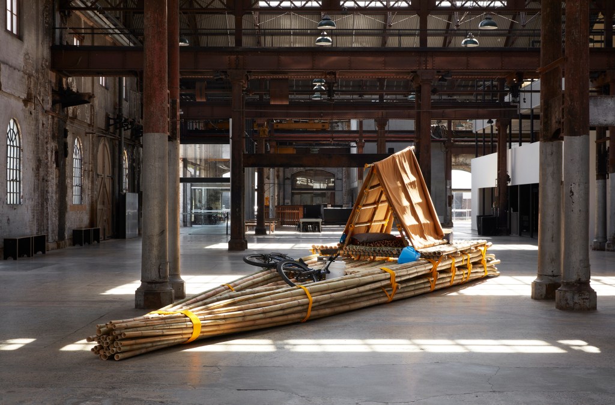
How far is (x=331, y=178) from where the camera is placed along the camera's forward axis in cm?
5722

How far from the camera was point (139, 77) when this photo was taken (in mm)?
19969

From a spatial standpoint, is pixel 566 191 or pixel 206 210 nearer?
pixel 566 191

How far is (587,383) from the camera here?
5.37 metres

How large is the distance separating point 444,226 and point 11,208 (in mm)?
25860

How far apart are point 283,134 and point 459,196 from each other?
1193 inches

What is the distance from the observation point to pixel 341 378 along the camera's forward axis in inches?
216

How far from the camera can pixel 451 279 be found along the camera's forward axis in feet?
38.2

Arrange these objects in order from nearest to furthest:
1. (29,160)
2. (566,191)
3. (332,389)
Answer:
(332,389)
(566,191)
(29,160)

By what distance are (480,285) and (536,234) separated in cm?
1876

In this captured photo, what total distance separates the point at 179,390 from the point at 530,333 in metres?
4.58

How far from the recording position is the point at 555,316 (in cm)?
862

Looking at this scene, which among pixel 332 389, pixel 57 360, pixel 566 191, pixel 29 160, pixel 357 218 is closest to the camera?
pixel 332 389

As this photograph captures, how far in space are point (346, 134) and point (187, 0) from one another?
1978 cm

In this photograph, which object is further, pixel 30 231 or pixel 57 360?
pixel 30 231

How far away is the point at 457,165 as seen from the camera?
52000 millimetres

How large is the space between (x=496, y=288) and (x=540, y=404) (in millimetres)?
7162

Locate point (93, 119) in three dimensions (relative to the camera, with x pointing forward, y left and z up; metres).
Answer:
(25.48, 9.06, 3.53)

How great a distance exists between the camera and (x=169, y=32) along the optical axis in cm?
1086

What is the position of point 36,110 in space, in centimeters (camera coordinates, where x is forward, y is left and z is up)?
(1973, 890, 303)

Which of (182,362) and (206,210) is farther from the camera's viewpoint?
(206,210)

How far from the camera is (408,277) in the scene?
10258mm

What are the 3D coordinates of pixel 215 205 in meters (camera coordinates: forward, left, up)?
(37.69, 5.79, -0.21)
